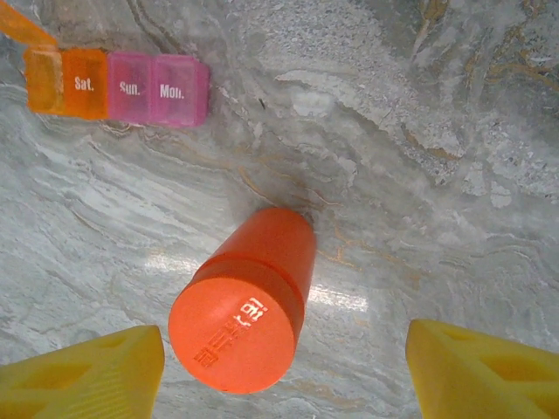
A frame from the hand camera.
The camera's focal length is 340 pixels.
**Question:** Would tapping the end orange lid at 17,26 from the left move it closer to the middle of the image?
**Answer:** Yes

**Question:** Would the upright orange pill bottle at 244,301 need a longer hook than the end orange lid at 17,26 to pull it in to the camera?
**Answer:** No

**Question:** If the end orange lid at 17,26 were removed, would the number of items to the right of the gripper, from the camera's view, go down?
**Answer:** No

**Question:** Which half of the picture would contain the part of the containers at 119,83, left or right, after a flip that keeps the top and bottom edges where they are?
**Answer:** Right

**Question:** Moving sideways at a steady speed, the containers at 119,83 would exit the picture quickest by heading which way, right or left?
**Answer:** Left

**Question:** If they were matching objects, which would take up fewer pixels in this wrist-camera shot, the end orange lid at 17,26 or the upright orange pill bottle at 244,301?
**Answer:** The end orange lid

